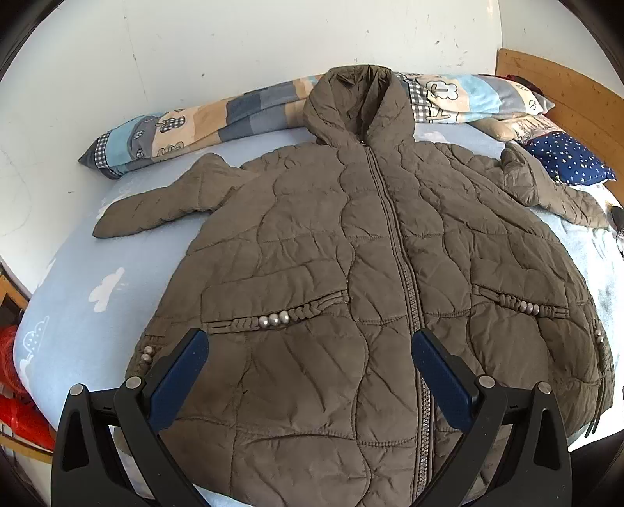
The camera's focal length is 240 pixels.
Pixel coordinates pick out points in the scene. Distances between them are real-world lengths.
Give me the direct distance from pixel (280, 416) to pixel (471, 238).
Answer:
261 mm
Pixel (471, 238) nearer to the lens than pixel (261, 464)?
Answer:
Nope
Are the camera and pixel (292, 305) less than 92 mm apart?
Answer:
Nope
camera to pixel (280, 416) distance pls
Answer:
153 mm
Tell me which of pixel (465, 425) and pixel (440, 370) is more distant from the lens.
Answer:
Pixel (440, 370)
